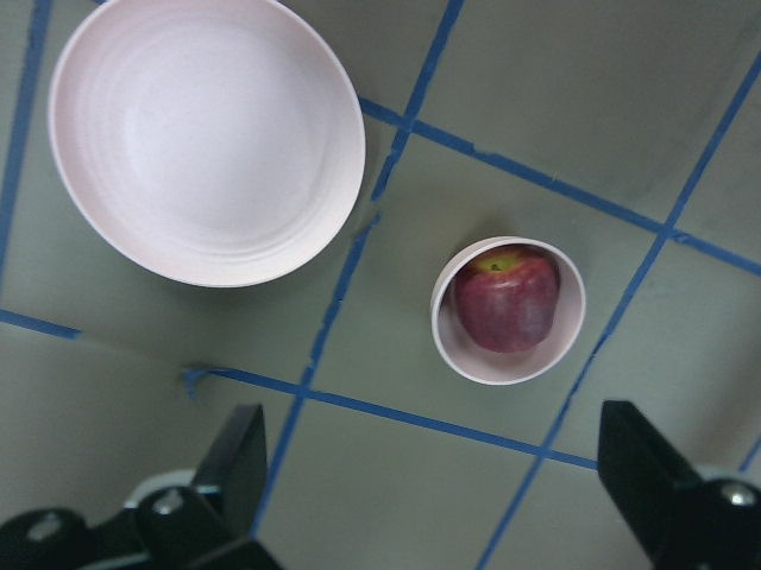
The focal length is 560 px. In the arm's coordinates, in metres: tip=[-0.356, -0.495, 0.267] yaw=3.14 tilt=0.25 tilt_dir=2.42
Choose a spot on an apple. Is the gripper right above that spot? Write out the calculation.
Apple: at (505, 293)
Going straight down, the gripper lands at: (346, 212)
Offset right in the picture ≈ 0.110 m
Offset up in the picture ≈ -0.061 m
Picture right, in the arm's axes = (cos(yaw), sin(yaw)) = (cos(3.14), sin(3.14)) = (-1.000, 0.002)
Picture up, in the arm's axes = (-sin(yaw), cos(yaw)) = (-0.002, -1.000)
Move = offset right × picture right + offset up × picture up = 0.110 × (-1.000, 0.002) + (-0.061) × (-0.002, -1.000) = (-0.110, 0.061) m
Target = tip + move = (-0.356, -0.495) + (-0.110, 0.061) = (-0.466, -0.434) m
Distance to move = √((-0.110)² + 0.061²) = 0.126 m
Lined up (within 0.02 m)? 0.126 ≥ 0.02, so no
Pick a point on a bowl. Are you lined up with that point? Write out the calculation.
Bowl: at (488, 367)
Going straight down, the gripper lands at: (346, 212)
Offset right in the picture ≈ 0.105 m
Offset up in the picture ≈ -0.131 m
Picture right, in the arm's axes = (cos(yaw), sin(yaw)) = (cos(3.14), sin(3.14)) = (-1.000, 0.002)
Picture up, in the arm's axes = (-sin(yaw), cos(yaw)) = (-0.002, -1.000)
Move = offset right × picture right + offset up × picture up = 0.105 × (-1.000, 0.002) + (-0.131) × (-0.002, -1.000) = (-0.105, 0.131) m
Target = tip + move = (-0.356, -0.495) + (-0.105, 0.131) = (-0.461, -0.364) m
Distance to move = √((-0.105)² + 0.131²) = 0.168 m
Lined up (within 0.02 m)? 0.168 ≥ 0.02, so no
